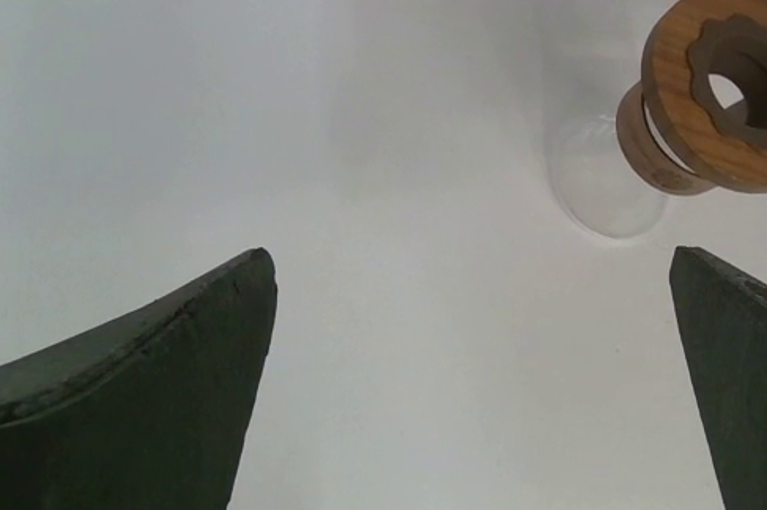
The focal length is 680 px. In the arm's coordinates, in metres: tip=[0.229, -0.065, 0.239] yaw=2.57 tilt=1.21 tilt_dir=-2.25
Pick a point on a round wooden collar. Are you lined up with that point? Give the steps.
Round wooden collar: at (748, 148)
Going straight down, the gripper lands at: (362, 349)
Offset right in the image ≈ 0.148 m
Offset up in the image ≈ 0.076 m
Image right, in the arm's axes = (cos(yaw), sin(yaw)) = (cos(2.57), sin(2.57)) = (-0.841, 0.541)
Image up, in the arm's axes = (-sin(yaw), cos(yaw)) = (-0.541, -0.841)
Move = offset right × image right + offset up × image up = 0.148 × (-0.841, 0.541) + 0.076 × (-0.541, -0.841) = (-0.166, 0.016) m
Goal = tip + move = (0.229, -0.065) + (-0.166, 0.016) = (0.063, -0.049) m
Length of the move = √((-0.166)² + 0.016²) = 0.167 m
Lined up (within 0.02 m)? 0.167 ≥ 0.02, so no
